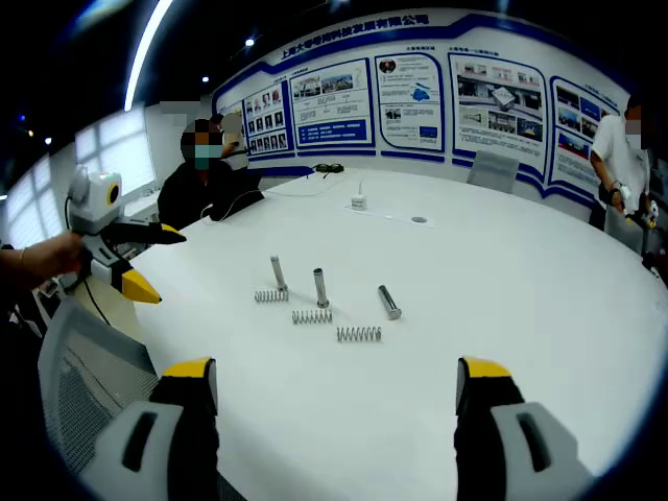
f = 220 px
Quick one: depth of the surface at (x=428, y=79)? In millimetres, please.
1432 millimetres.
Tell me which of the surface at (x=402, y=438) and the surface at (x=358, y=365) is more distant from the lens.
The surface at (x=358, y=365).
I'm checking: the surface at (x=323, y=90) further than 1600 millimetres from the camera?
Yes.
What's the as-the-crow-flies distance from the surface at (x=358, y=365) to the surface at (x=402, y=438)? In millimetres, please.
95 millimetres.
The surface at (x=379, y=271) and the surface at (x=481, y=294): which one is nearer to the camera?
The surface at (x=481, y=294).
I want to know how far the surface at (x=519, y=289) is from the camera. In millimetres, please.
276 millimetres.
